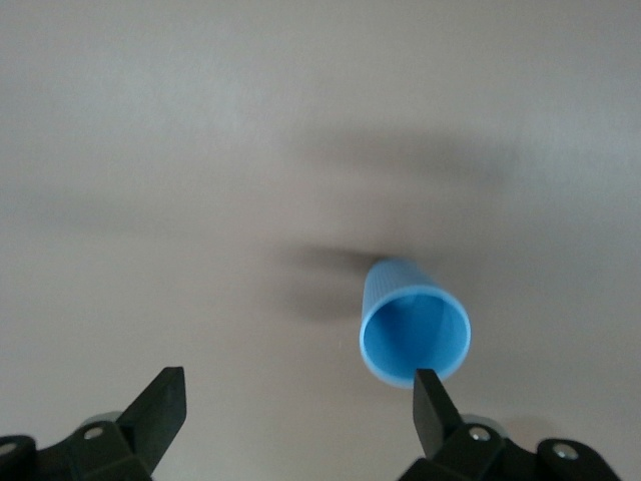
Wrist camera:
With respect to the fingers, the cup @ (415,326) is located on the right.
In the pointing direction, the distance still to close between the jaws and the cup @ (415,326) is 21 cm.
